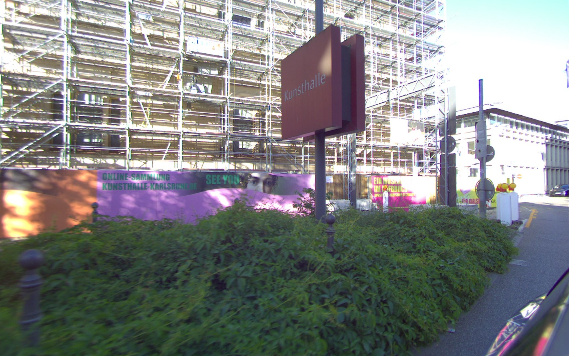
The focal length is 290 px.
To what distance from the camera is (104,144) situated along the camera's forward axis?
1616 centimetres

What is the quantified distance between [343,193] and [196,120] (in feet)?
32.4

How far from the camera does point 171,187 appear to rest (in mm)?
10694

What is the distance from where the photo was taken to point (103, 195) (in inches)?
382

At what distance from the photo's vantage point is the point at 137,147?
1679cm

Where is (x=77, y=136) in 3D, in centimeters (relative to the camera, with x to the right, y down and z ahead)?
(-1115, -199, 1615)

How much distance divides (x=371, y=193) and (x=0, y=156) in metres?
17.3

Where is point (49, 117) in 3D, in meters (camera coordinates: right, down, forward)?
(-12.12, -2.91, 15.43)

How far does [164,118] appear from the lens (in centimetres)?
1743

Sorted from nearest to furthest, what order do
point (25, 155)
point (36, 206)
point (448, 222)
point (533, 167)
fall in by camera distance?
1. point (448, 222)
2. point (36, 206)
3. point (25, 155)
4. point (533, 167)

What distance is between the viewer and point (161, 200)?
34.5ft

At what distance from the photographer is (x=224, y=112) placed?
19.3 m

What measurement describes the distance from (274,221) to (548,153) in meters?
52.6

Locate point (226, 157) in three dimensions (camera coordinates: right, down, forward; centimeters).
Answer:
(-311, -93, 1678)

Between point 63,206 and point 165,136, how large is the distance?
337 inches

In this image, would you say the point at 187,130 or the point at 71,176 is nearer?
the point at 71,176

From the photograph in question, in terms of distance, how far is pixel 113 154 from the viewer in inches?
639

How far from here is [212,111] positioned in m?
18.5

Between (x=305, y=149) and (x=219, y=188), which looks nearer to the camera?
(x=219, y=188)

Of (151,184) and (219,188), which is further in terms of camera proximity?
(219,188)

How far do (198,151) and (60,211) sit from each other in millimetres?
7872

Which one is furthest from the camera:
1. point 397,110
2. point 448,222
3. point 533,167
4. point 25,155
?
point 533,167

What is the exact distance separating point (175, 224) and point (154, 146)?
8.12 metres
